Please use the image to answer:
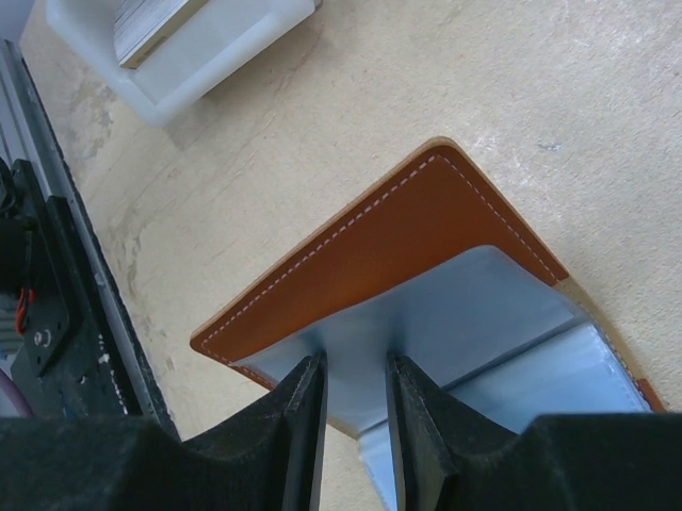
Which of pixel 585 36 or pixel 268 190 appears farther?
pixel 268 190

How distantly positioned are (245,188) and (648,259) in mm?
189

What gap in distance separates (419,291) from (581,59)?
97 mm

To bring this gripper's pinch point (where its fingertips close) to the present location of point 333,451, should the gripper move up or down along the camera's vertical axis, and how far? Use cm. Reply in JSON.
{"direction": "down", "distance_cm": 5.6}

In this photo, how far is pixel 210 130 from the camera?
0.276 metres

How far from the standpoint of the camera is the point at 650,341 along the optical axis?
5.13 inches

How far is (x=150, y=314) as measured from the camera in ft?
0.972

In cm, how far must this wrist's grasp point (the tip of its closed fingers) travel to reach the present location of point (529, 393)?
5.9

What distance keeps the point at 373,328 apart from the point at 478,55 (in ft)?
0.368

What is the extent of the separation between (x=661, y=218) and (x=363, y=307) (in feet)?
0.303

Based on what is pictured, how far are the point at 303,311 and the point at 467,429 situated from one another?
73mm

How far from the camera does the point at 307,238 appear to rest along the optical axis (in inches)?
4.97

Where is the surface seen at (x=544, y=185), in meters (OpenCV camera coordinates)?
(0.069, -0.024, 0.154)

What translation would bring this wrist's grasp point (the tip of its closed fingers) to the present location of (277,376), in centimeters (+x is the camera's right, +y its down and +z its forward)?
(-2.7, 1.3, 0.9)

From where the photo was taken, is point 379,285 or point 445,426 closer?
point 445,426

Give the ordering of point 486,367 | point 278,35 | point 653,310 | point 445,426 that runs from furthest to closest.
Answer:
point 278,35, point 486,367, point 653,310, point 445,426

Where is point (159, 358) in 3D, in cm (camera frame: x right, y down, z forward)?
(-11.0, 6.3, 28.5)

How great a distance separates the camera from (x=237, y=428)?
0.078 meters

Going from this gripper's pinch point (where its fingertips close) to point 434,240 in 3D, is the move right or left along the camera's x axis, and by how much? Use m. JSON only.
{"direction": "right", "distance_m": 0.019}

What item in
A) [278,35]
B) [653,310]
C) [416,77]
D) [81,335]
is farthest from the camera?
[81,335]

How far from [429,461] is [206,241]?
225 mm

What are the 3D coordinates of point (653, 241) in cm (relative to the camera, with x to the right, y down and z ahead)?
(9.3, -0.4, 13.2)

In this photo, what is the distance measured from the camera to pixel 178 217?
28.7 centimetres

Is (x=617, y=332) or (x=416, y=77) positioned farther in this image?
(x=416, y=77)

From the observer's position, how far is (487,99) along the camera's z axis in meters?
0.170

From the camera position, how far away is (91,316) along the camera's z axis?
33.9cm

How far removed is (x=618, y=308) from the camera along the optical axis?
0.137m
